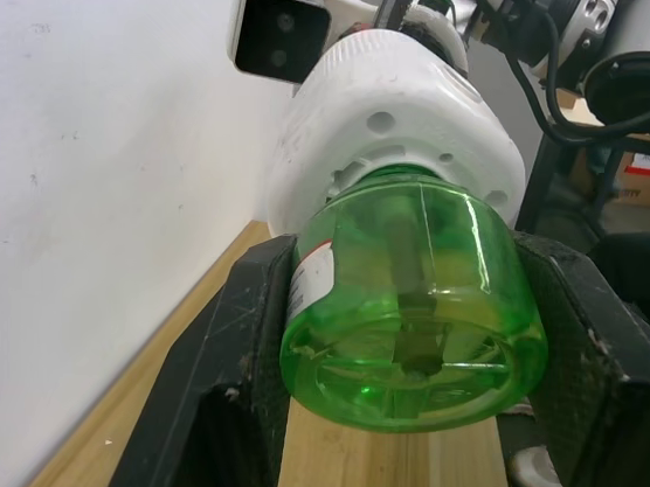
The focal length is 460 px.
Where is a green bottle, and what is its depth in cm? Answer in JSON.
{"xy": [414, 333], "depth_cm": 6.7}
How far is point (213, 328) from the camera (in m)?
0.064
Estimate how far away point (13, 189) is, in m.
0.253
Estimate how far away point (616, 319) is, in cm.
6.3
